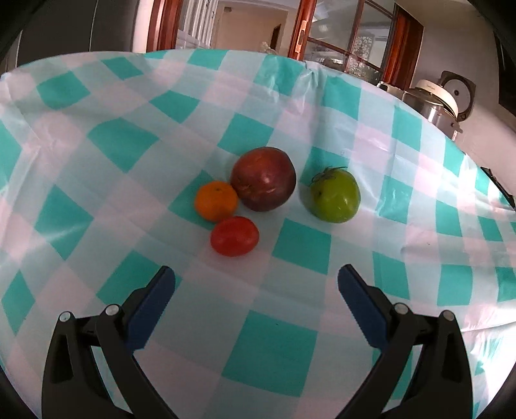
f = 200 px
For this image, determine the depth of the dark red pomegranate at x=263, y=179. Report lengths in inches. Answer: 7.6 in
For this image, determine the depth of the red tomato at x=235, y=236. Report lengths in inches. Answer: 6.4 in
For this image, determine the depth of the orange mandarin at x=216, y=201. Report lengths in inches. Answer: 7.4 in
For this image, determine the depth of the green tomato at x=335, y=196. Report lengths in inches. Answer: 7.9 in
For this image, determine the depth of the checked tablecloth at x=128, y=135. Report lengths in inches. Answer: 6.2 in
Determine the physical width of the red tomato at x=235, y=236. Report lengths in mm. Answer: 42 mm
